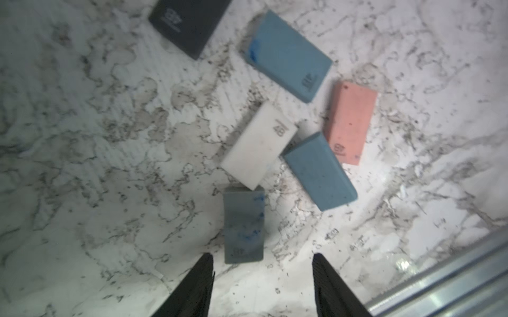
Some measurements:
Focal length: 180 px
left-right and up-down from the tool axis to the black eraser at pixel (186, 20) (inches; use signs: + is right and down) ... (-1.4, -4.2)
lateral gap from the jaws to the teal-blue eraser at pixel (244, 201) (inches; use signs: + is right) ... -0.4
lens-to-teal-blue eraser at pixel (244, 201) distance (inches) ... 4.1
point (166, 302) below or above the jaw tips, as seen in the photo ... below
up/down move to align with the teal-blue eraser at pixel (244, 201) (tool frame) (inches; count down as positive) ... -0.8
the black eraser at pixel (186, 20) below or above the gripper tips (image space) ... above
